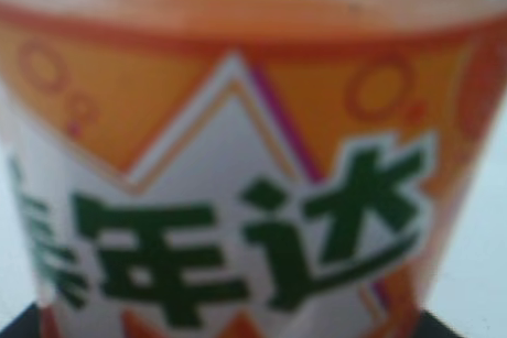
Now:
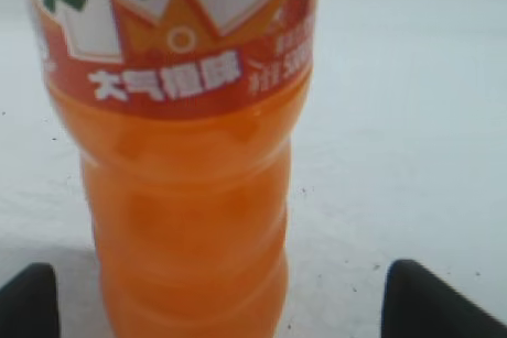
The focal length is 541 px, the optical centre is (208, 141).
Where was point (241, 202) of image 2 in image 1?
out of view
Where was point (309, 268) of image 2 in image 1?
out of view
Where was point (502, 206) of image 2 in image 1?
out of view
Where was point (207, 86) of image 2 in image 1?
out of view
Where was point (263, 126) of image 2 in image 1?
out of view
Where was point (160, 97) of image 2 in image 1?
out of view
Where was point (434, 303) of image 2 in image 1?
on the gripper
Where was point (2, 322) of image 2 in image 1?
on the gripper
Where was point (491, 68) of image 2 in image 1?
out of view
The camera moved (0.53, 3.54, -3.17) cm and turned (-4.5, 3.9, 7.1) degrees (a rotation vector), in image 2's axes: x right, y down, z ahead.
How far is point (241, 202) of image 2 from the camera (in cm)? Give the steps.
Same point in image 1: out of view, so can't triangulate
Depth ~ 12.1 cm
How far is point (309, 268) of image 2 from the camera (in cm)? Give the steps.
Same point in image 1: out of view, so can't triangulate
Depth ~ 20.2 cm
